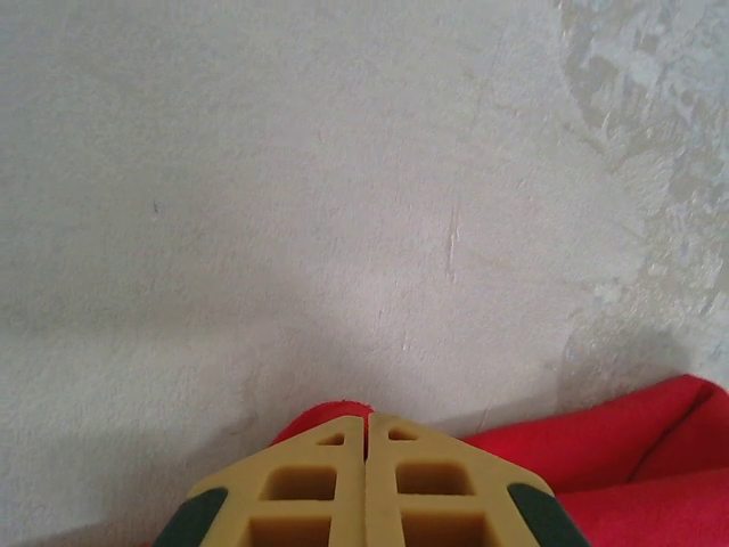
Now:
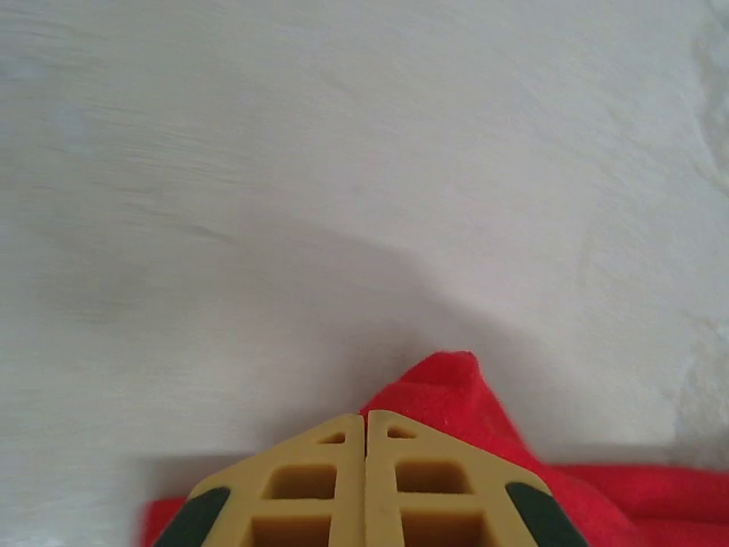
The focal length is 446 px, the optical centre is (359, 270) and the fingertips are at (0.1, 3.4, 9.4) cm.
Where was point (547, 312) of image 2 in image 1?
[413, 308]
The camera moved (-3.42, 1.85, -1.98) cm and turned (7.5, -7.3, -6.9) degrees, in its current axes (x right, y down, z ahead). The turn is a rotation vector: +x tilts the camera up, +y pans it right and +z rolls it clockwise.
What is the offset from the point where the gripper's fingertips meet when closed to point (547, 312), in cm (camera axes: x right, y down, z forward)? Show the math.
Match in image 1: (413, 308)
Lens distortion: small
Without the rotation = (413, 308) rotated by (-7.5, 7.3, 6.9) degrees = (465, 379)
Parallax in x = 465 - 547 = -82 px
Pixels from centre = 465 - 359 = 106 px
Depth = (focal length · move right - pixels from centre · move ahead) / parallax = (446 · (-3.42) - 106 · (-1.98)) / (-82) = (-1525.32 - (-209.88)) / (-82) = -1315.44 / (-82) = 16.0 cm
Right of the camera = (x - centre x) · depth / focal length = (547 - 359) · 16.0 / 446 = 6.7 cm
Down from the camera = (y - centre y) · depth / focal length = (312 - 270) · 16.0 / 446 = 1.5 cm
Offset = (right, down, depth) - fingertips = (6.7, 1.5, 16.0) - (0.1, 3.4, 9.4) = (6.6, -1.9, 6.6) cm
Between the fingers? no
